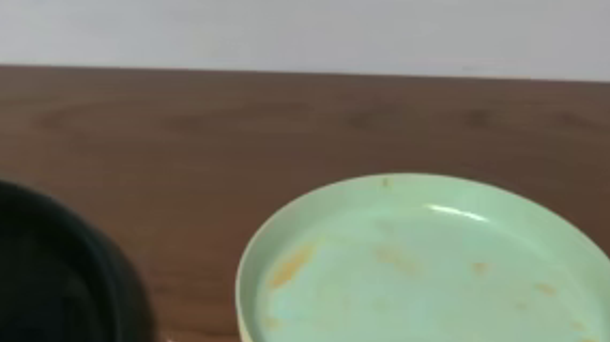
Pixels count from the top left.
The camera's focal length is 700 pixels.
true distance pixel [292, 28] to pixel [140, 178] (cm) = 20.8
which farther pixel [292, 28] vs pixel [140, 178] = pixel [292, 28]
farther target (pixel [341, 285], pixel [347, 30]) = pixel [347, 30]
